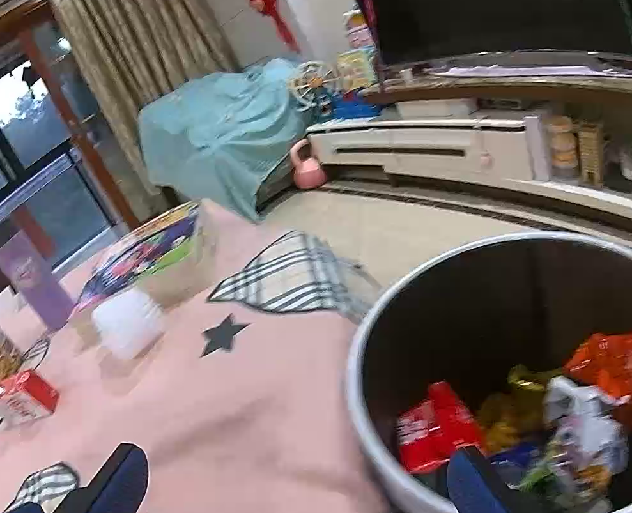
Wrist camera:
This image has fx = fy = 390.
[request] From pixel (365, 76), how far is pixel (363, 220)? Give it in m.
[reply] 0.68
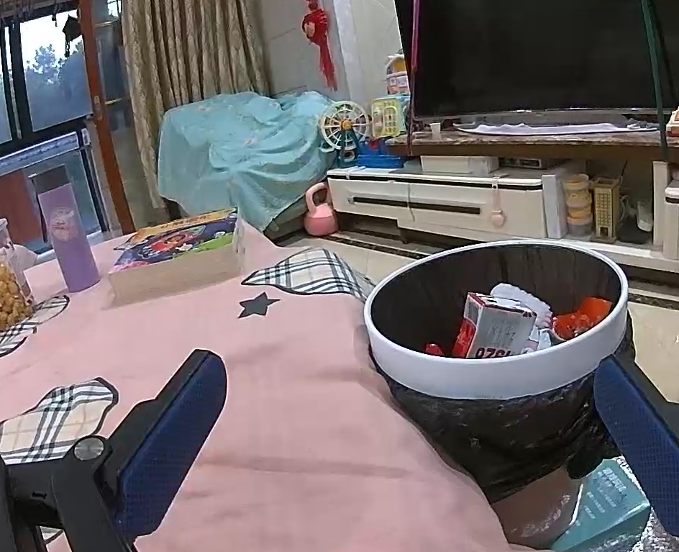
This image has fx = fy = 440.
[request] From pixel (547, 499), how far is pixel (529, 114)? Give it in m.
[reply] 1.42
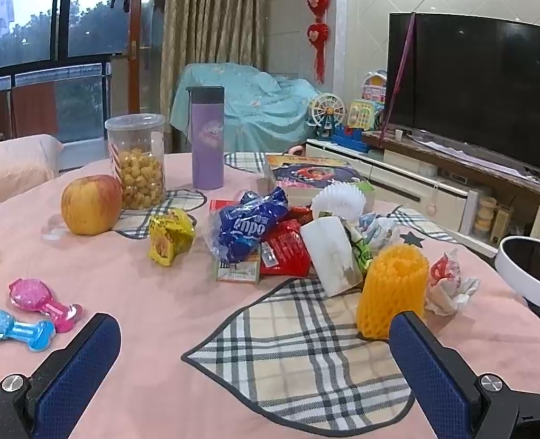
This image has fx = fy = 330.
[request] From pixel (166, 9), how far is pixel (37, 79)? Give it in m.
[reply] 1.94
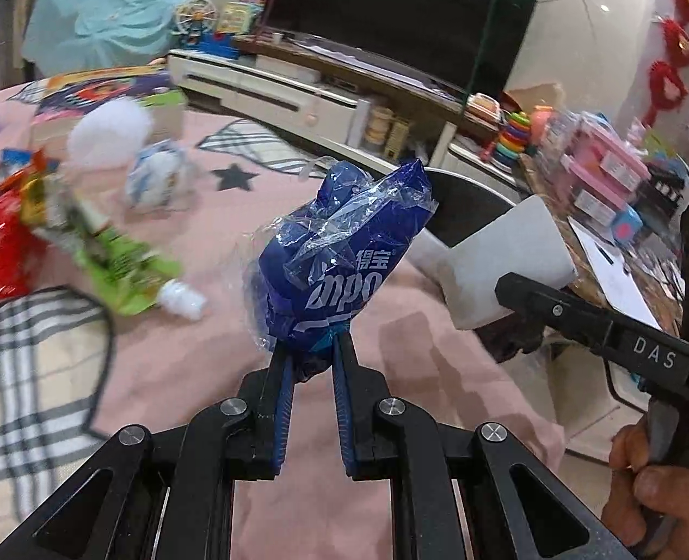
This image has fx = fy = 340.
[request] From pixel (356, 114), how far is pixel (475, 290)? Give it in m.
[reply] 1.27
